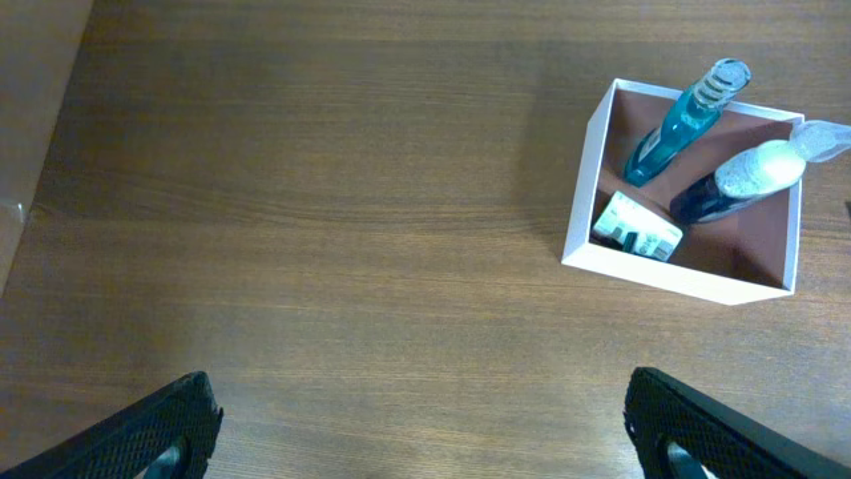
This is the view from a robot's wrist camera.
In this picture, the white plastic bottle located at (763,170) is left of the gripper or right? -> right
Work out how far the gripper fingertips are from the blue bottle located at (693,115). Measure in mm. Roughly is fine. Number only. -> 419
How far ahead of the fingertips is the white plastic bottle located at (763,170), measured along the gripper's pointing direction? Measure in mm. Roughly is fine. Number only. -> 311
